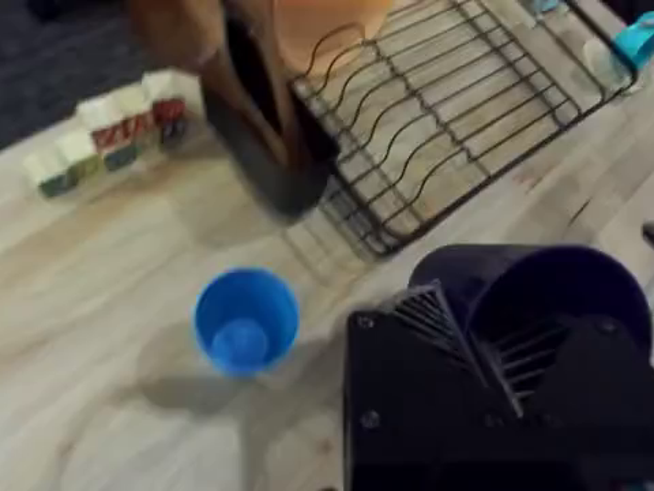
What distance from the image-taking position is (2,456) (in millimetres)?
387

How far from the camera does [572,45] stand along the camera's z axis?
70.7 centimetres

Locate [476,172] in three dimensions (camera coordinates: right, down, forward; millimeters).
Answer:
(177, -86, 586)

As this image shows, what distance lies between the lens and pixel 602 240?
594 millimetres

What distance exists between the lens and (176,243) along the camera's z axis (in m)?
0.479

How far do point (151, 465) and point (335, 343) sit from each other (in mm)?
187

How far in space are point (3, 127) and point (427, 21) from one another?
4.094 ft

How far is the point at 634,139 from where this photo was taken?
2.190 feet

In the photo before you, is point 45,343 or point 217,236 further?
point 217,236

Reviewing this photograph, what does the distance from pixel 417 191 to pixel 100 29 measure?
143.7 cm

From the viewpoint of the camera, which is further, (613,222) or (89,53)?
(89,53)

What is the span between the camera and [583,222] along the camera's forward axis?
597mm

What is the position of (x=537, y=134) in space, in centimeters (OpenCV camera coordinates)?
(26.8, -14.1, 62.9)

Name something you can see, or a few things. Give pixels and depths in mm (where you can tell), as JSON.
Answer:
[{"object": "blue cup", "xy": [247, 323], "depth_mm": 461}, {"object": "dark holder", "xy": [233, 135], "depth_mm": 438}, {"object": "dark navy cup", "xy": [560, 289]}]

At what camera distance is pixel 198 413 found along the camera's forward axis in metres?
0.427

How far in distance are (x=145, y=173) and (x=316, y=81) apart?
0.226m

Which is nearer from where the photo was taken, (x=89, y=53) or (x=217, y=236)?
(x=217, y=236)

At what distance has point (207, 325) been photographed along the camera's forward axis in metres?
0.401
